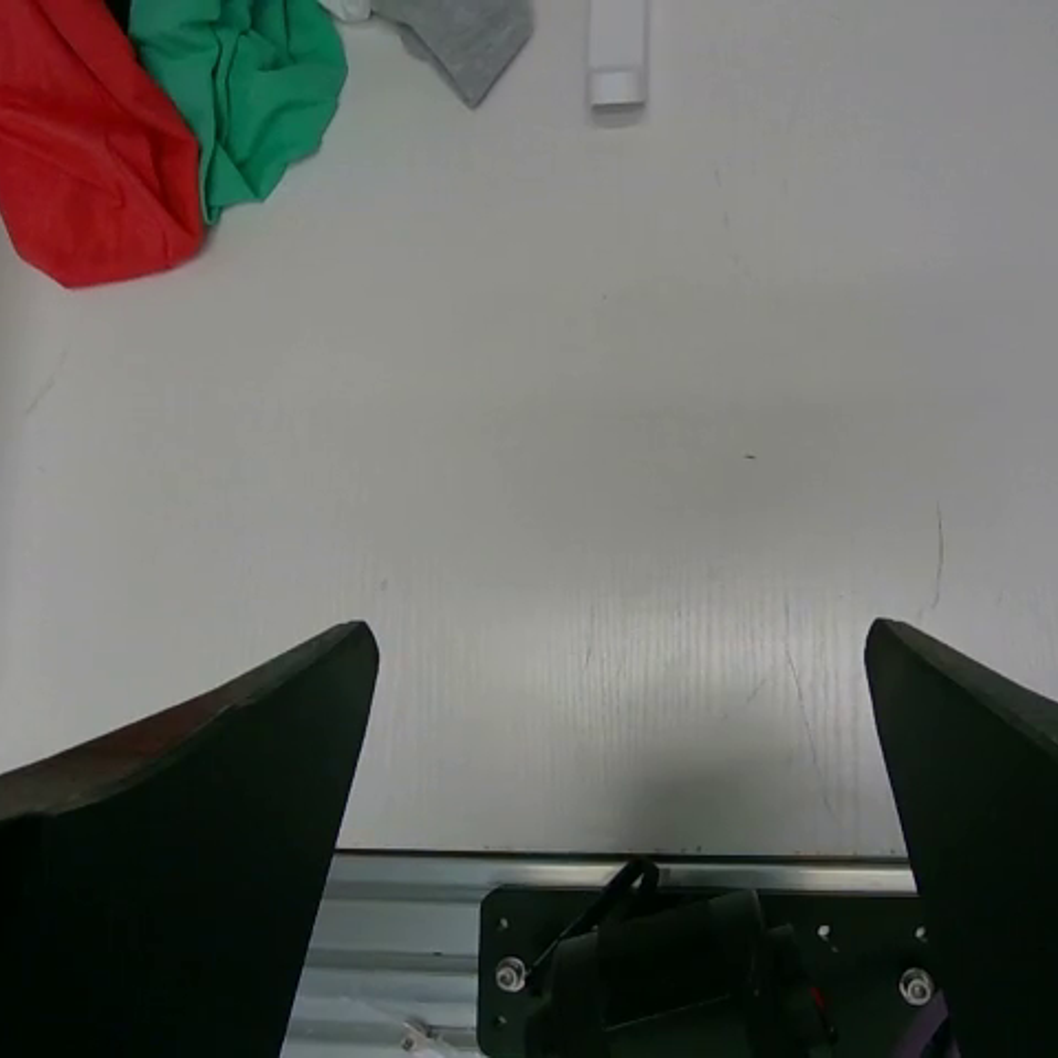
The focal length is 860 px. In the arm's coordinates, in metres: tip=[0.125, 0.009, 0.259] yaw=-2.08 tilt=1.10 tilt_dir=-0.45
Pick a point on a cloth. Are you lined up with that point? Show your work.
Cloth: pixel (252, 71)
Going straight down, the gripper lands at: (679, 694)
Gap right in the picture ≈ -0.216 m
Gap up in the picture ≈ 0.317 m
Picture right, in the arm's axes = (cos(yaw), sin(yaw)) = (cos(-2.08), sin(-2.08)) = (-0.487, -0.873)
Picture up, in the arm's axes = (-sin(yaw), cos(yaw)) = (0.873, -0.487)
Move = gap right × picture right + gap up × picture up = -0.216 × (-0.487, -0.873) + 0.317 × (0.873, -0.487) = (0.382, 0.034) m
Target = tip + move = (0.125, 0.009) + (0.382, 0.034) = (0.507, 0.043) m
Length of the move = √(0.382² + 0.034²) = 0.384 m
Lined up (within 0.02 m)? 0.384 ≥ 0.02, so no
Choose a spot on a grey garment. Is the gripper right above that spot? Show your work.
Grey garment: pixel (472, 38)
Going straight down, the gripper lands at: (679, 694)
Gap right in the picture ≈ -0.110 m
Gap up in the picture ≈ 0.357 m
Picture right, in the arm's axes = (cos(yaw), sin(yaw)) = (cos(-2.08), sin(-2.08)) = (-0.487, -0.873)
Picture up, in the arm's axes = (-sin(yaw), cos(yaw)) = (0.873, -0.487)
Move = gap right × picture right + gap up × picture up = -0.110 × (-0.487, -0.873) + 0.357 × (0.873, -0.487) = (0.365, -0.078) m
Target = tip + move = (0.125, 0.009) + (0.365, -0.078) = (0.490, -0.069) m
Length of the move = √(0.365² + (-0.078)²) = 0.373 m
Lined up (within 0.02 m)? 0.373 ≥ 0.02, so no
